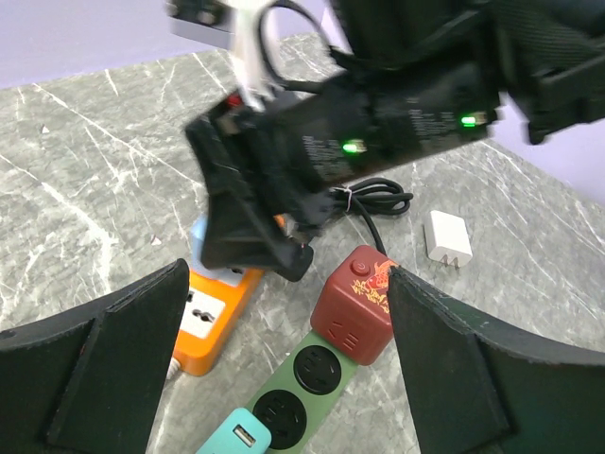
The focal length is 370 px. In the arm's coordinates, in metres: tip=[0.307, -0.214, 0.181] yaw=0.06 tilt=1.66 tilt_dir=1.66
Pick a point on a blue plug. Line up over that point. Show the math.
Blue plug: at (242, 434)
Spot straight below the gripper: (238, 412)
Gap right in the picture ~ -0.002 m
Gap up in the picture ~ -0.034 m
Picture right, in the arm's axes = (cos(yaw), sin(yaw)) = (cos(0.06), sin(0.06)) = (0.998, 0.060)
Picture up, in the arm's axes = (-sin(yaw), cos(yaw)) = (-0.060, 0.998)
Move = gap right * picture right + gap up * picture up = -0.002 * (0.998, 0.060) + (-0.034) * (-0.060, 0.998) = (0.000, -0.034) m
Goal = tip + move = (0.307, -0.214) + (0.000, -0.034) = (0.307, -0.248) m
Length of the move = sqrt(0.000**2 + (-0.034)**2) = 0.034 m
Already lined up (within 0.02 m)? 0.034 >= 0.02, so no
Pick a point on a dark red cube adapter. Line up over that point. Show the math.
Dark red cube adapter: at (352, 317)
Spot straight below the gripper: (238, 412)
Gap right in the picture ~ 0.062 m
Gap up in the picture ~ 0.041 m
Picture right, in the arm's axes = (cos(yaw), sin(yaw)) = (cos(0.06), sin(0.06)) = (0.998, 0.060)
Picture up, in the arm's axes = (-sin(yaw), cos(yaw)) = (-0.060, 0.998)
Move = gap right * picture right + gap up * picture up = 0.062 * (0.998, 0.060) + 0.041 * (-0.060, 0.998) = (0.059, 0.045) m
Goal = tip + move = (0.307, -0.214) + (0.059, 0.045) = (0.366, -0.169) m
Length of the move = sqrt(0.059**2 + 0.045**2) = 0.074 m
Already lined up (within 0.02 m)? 0.074 >= 0.02, so no
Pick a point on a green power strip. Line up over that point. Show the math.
Green power strip: at (318, 406)
Spot straight below the gripper: (238, 412)
Gap right in the picture ~ 0.052 m
Gap up in the picture ~ 0.001 m
Picture right, in the arm's axes = (cos(yaw), sin(yaw)) = (cos(0.06), sin(0.06)) = (0.998, 0.060)
Picture up, in the arm's axes = (-sin(yaw), cos(yaw)) = (-0.060, 0.998)
Move = gap right * picture right + gap up * picture up = 0.052 * (0.998, 0.060) + 0.001 * (-0.060, 0.998) = (0.052, 0.004) m
Goal = tip + move = (0.307, -0.214) + (0.052, 0.004) = (0.359, -0.210) m
Length of the move = sqrt(0.052**2 + 0.004**2) = 0.052 m
Already lined up (within 0.02 m)? 0.052 >= 0.02, so no
